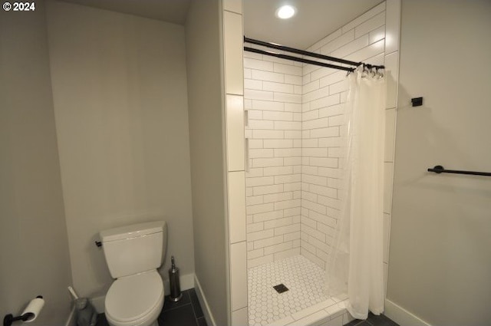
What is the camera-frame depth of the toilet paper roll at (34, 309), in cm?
87.7
